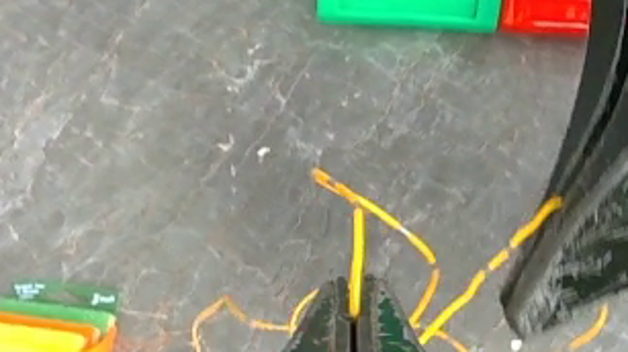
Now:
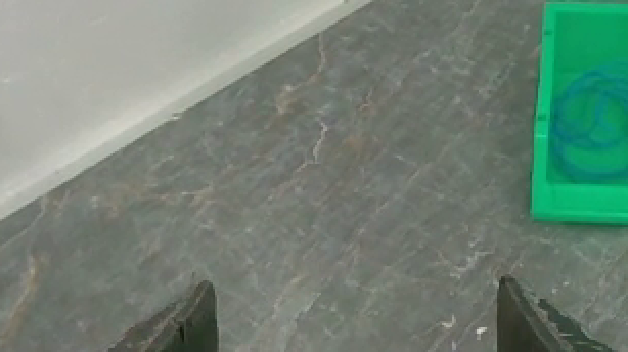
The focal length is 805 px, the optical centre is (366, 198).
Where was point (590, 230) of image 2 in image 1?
[384, 33]
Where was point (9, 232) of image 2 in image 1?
out of view
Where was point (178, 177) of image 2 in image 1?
out of view
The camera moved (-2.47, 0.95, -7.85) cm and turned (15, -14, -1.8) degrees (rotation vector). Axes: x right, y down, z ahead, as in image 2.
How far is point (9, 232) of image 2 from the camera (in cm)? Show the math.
Match in image 1: out of view, so can't triangulate
Depth ≈ 71.5 cm
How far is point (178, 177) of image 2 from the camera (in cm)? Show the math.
Match in image 1: out of view, so can't triangulate
Depth ≈ 72.1 cm
